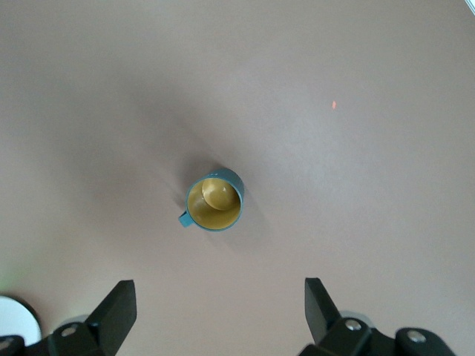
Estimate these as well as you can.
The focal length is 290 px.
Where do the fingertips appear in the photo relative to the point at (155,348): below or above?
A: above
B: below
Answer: A
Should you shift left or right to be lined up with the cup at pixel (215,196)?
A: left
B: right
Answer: A
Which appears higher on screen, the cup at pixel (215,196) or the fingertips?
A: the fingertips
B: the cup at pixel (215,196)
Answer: B
